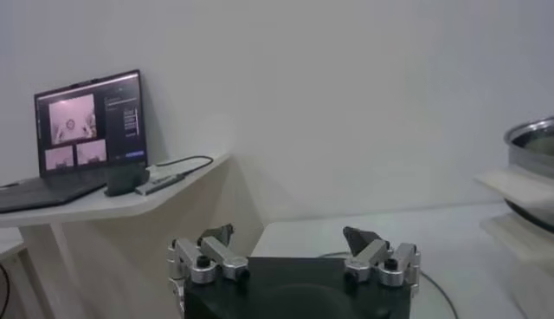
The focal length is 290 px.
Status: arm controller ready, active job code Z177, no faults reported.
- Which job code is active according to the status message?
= The active job code is Z177.
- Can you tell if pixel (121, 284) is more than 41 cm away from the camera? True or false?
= True.
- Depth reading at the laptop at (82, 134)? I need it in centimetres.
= 78.3
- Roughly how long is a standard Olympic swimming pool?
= 50 metres
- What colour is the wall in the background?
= Pale grey or white
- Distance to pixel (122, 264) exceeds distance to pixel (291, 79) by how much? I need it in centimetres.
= 25.5
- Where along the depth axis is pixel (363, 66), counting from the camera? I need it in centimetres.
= 63.0
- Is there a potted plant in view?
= No, there is no potted plant in view.
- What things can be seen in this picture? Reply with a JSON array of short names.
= ["laptop", "shelf", "cables", "gripper", "table", "metal pot", "wall"]
